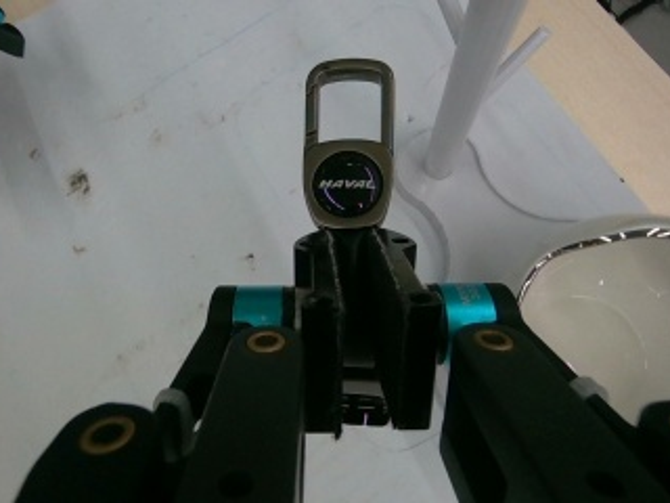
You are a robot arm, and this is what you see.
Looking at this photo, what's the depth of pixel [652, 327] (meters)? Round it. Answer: 0.27
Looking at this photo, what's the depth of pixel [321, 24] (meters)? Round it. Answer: 0.37
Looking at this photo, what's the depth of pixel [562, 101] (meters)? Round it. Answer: 0.35
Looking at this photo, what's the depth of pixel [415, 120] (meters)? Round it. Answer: 0.34
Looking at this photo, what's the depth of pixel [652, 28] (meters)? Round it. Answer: 1.04
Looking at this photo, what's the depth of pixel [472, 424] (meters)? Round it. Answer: 0.07
